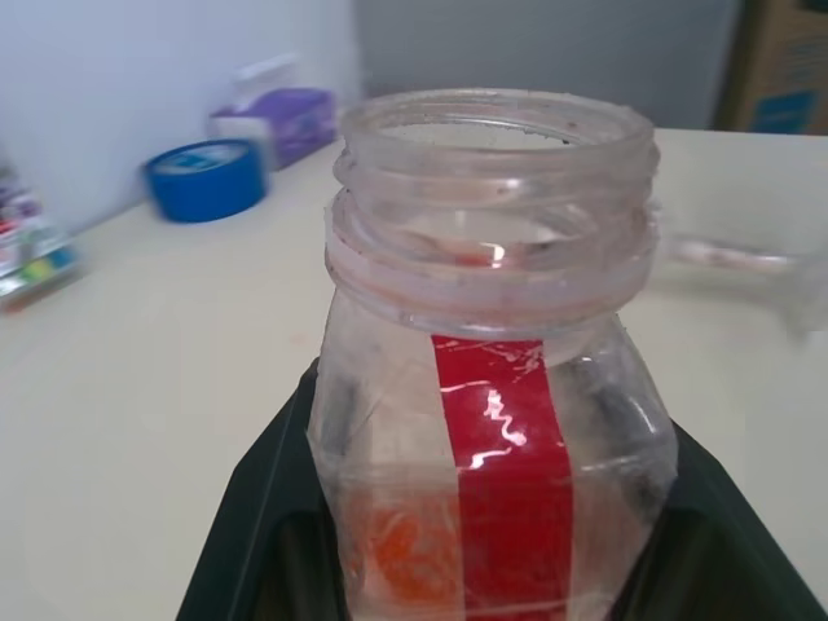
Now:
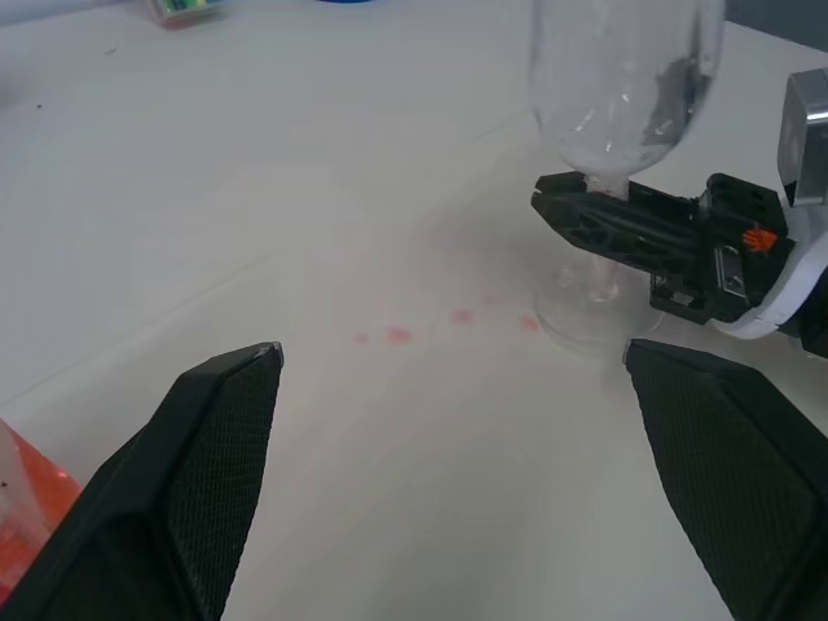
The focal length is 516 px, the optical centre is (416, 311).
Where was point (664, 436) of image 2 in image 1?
on the gripper
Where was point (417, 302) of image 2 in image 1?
out of view
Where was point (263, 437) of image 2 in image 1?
on the gripper
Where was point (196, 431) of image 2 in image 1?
on the gripper
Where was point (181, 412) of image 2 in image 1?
on the gripper
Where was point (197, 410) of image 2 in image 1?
on the gripper
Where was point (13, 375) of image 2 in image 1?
out of view
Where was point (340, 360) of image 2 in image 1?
out of view
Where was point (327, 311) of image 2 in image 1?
out of view
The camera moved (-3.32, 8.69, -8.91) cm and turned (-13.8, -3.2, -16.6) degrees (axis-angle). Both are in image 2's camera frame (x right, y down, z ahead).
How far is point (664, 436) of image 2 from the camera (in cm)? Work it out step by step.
In image 1: it moves with the camera, so can't triangulate
Estimated depth ≈ 8.9 cm
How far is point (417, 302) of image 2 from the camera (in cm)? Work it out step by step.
In image 1: out of view, so can't triangulate
Estimated depth ≈ 28.1 cm
